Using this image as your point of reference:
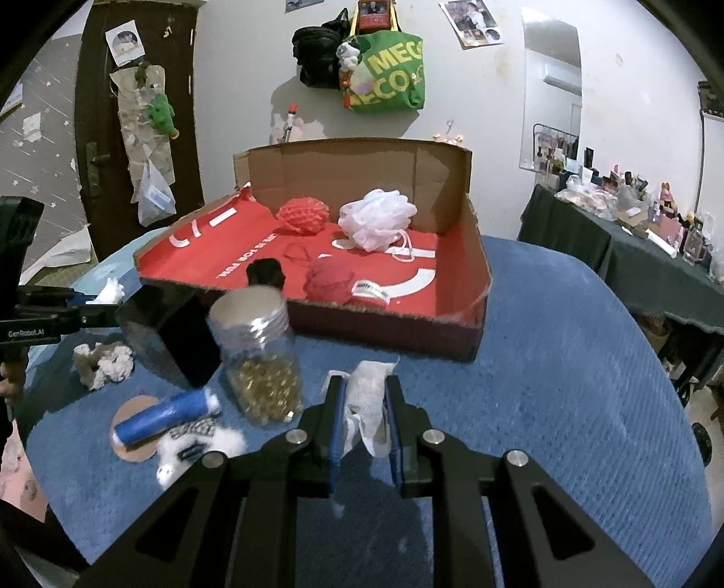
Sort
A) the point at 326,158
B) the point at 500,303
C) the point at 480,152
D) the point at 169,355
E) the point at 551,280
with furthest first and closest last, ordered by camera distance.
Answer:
1. the point at 480,152
2. the point at 326,158
3. the point at 551,280
4. the point at 500,303
5. the point at 169,355

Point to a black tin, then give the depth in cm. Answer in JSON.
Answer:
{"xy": [167, 335], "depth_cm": 14.0}

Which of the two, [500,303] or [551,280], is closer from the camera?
[500,303]

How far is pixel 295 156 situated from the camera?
1.229 ft

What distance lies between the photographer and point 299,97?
0.990 metres

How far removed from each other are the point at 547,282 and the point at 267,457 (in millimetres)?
361

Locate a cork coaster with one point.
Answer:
[133, 448]

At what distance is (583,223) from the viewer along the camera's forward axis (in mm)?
598

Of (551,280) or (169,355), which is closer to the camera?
(169,355)

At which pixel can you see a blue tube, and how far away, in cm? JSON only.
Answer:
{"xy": [163, 416], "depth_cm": 12.5}

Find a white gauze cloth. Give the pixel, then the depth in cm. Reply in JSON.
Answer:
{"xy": [366, 389], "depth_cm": 11.2}

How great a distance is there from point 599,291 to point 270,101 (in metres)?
1.487

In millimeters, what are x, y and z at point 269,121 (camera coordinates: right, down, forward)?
(-467, -969, 1090)

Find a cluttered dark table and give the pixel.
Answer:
(633,253)

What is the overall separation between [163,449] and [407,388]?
0.539 ft

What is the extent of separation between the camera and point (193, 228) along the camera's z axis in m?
0.319

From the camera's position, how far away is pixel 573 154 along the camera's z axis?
82.7 centimetres

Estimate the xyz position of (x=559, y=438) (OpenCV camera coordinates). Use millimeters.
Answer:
(130, 82, 136)

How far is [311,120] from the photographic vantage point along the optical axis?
1.061 meters

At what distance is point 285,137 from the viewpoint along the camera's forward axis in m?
1.037

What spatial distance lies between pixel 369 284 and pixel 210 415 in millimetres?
162

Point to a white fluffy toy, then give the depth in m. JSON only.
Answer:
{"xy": [199, 439], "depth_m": 0.131}

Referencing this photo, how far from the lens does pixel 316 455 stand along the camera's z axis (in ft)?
0.235
